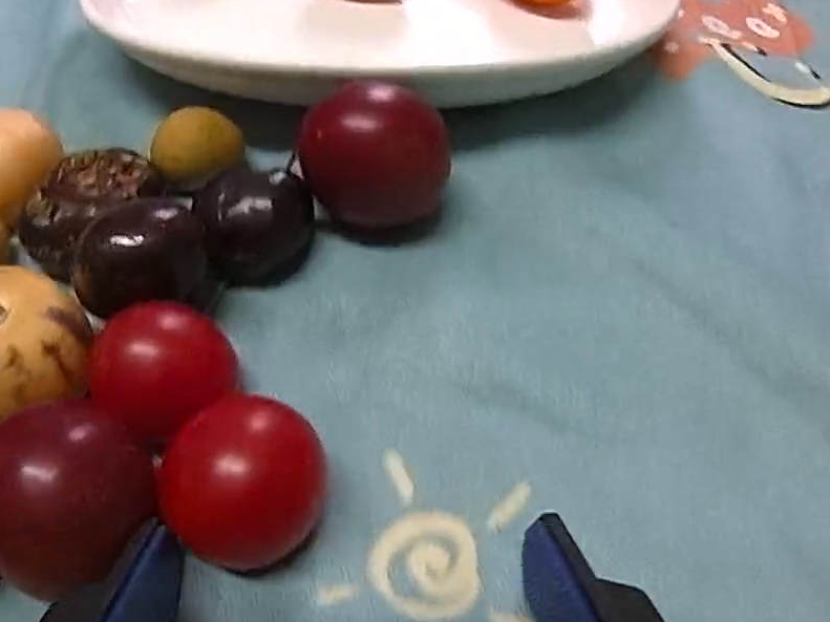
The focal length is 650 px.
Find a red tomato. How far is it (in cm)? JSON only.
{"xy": [240, 484], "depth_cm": 10.8}
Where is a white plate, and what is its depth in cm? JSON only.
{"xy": [263, 29], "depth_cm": 23.1}
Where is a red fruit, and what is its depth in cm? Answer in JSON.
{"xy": [59, 484], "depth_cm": 10.1}
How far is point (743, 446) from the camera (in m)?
0.131
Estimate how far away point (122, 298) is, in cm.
13.8
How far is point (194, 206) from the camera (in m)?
0.157
